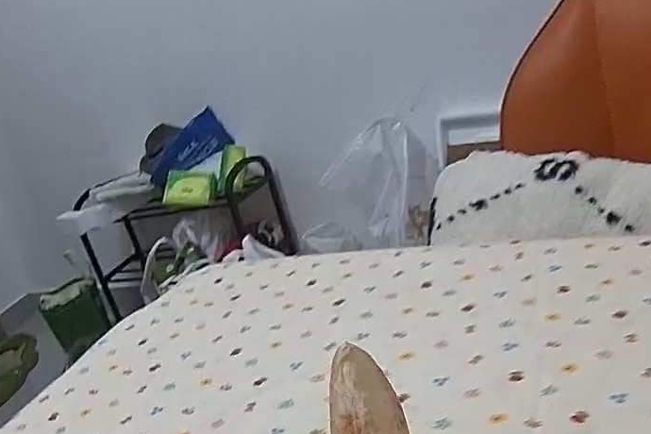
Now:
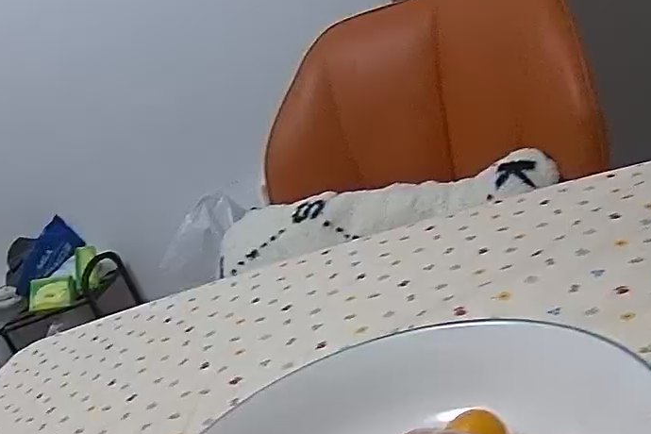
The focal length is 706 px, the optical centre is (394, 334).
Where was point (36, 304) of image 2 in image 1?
[170, 196]
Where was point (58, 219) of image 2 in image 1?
[209, 112]
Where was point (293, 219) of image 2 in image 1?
[536, 175]
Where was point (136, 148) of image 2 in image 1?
[310, 53]
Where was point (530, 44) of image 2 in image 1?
out of view
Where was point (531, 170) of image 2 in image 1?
out of view
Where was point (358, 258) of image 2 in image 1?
out of view
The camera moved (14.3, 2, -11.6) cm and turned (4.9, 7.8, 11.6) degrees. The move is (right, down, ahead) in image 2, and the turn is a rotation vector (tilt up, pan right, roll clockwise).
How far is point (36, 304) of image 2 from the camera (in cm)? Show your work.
Same point in image 1: (170, 196)
Lens distortion: too large to triangulate
Depth by eye ≈ 183.5 cm
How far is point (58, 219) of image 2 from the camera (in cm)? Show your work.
Same point in image 1: (209, 112)
Lens distortion: too large to triangulate
Depth by eye ≈ 191.9 cm
